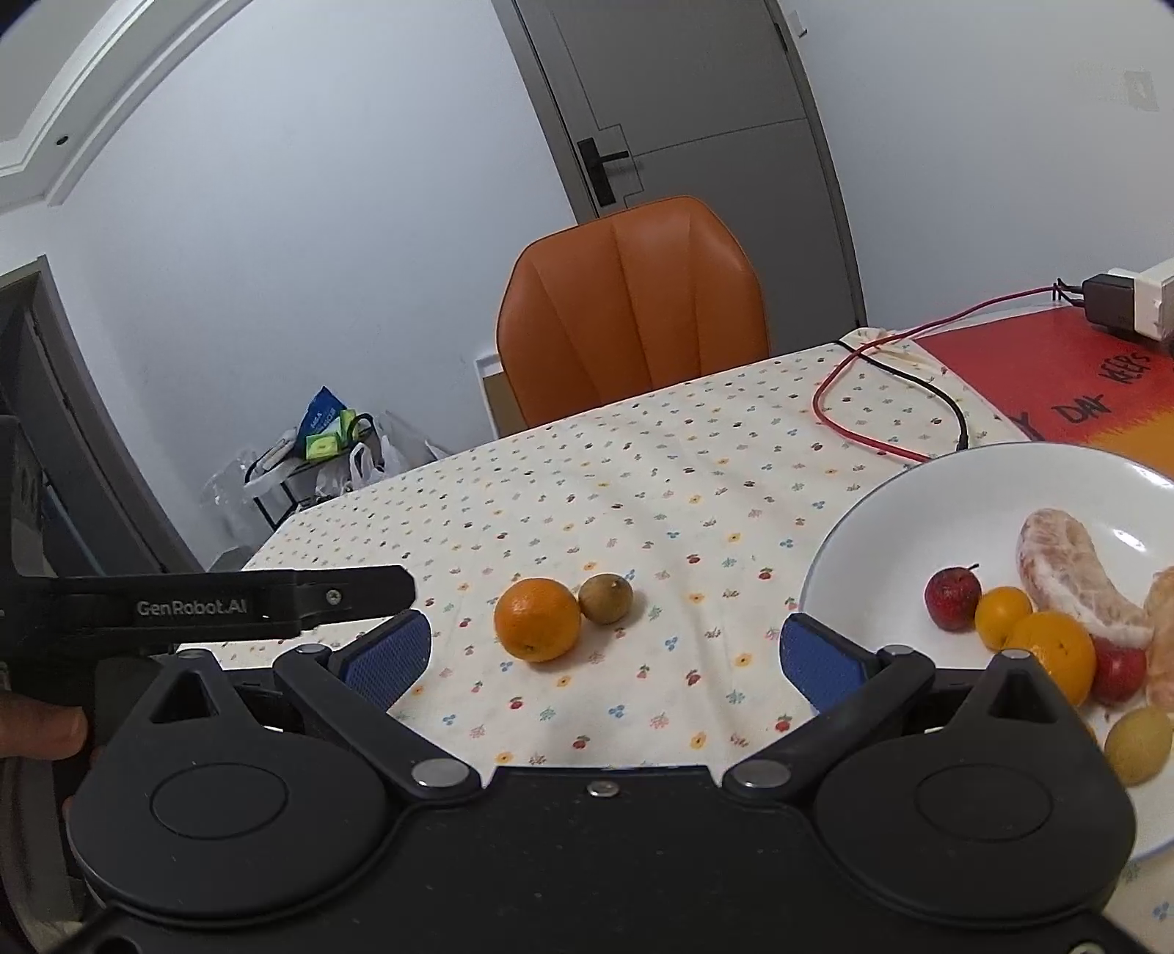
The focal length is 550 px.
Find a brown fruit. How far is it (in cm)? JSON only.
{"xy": [606, 599], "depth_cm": 26.9}
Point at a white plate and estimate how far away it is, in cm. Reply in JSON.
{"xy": [874, 544], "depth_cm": 21.9}
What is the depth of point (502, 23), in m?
1.301
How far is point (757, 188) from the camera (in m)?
1.587
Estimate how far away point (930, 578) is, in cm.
19.8
